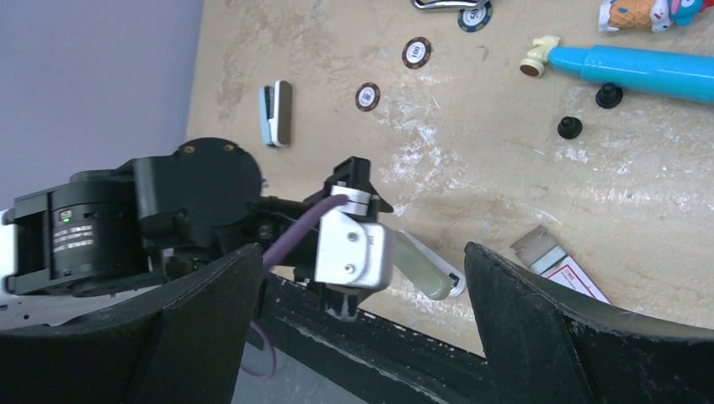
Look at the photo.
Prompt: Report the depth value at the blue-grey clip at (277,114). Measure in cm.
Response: 56.7 cm

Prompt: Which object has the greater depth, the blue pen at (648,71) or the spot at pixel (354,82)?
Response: The spot at pixel (354,82)

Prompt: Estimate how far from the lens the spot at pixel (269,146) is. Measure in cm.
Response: 58.7 cm

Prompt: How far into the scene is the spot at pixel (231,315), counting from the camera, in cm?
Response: 11.5 cm

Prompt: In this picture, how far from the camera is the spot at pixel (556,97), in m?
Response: 0.364 m

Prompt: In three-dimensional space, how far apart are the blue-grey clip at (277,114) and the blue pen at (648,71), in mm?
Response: 458 mm

